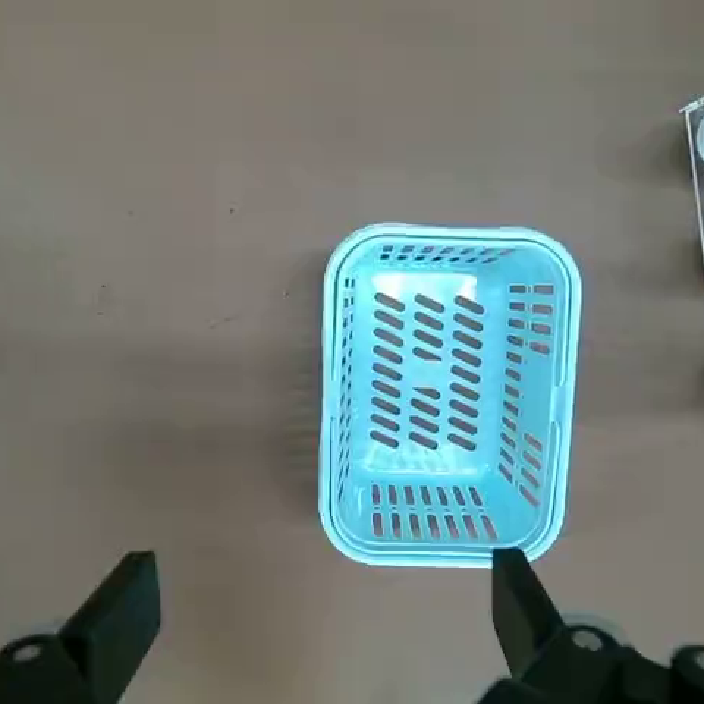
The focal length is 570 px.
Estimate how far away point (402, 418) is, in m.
0.600
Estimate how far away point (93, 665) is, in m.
0.106
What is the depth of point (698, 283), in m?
0.593
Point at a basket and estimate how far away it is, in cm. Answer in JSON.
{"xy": [448, 390], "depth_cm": 59.8}
